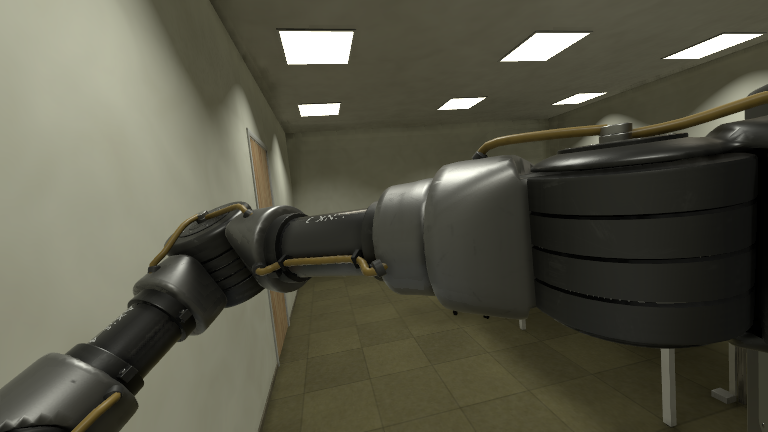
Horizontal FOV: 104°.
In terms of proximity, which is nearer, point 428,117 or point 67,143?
point 67,143

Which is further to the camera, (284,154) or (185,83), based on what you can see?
(284,154)

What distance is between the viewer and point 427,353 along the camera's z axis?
2.587 metres

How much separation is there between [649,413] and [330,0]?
3.179 meters

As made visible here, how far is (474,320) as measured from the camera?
3123mm

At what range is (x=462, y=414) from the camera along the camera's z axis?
185.9cm

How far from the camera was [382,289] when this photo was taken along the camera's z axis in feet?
14.524

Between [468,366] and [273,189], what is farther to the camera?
[273,189]

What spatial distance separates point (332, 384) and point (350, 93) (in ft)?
10.540

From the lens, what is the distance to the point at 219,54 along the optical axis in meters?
1.945

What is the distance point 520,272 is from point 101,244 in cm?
96.1

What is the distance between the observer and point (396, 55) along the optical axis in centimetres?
287.0

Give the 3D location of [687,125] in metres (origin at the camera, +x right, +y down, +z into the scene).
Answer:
(0.159, -0.048, 0.158)

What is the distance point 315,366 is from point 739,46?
19.197ft

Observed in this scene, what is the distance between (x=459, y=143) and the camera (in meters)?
6.337

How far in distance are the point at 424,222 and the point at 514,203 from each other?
0.055 m

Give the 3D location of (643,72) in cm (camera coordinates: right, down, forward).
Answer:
(357.3, -197.6, 413.6)

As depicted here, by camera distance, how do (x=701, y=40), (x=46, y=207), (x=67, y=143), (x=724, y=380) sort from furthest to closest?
(x=701, y=40)
(x=724, y=380)
(x=67, y=143)
(x=46, y=207)

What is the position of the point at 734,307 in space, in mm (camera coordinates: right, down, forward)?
(156, 41, 134)

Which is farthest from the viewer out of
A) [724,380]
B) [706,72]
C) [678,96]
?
[678,96]

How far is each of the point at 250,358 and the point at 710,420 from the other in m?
2.627

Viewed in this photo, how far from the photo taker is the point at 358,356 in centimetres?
265.0

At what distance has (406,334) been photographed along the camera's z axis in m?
2.967
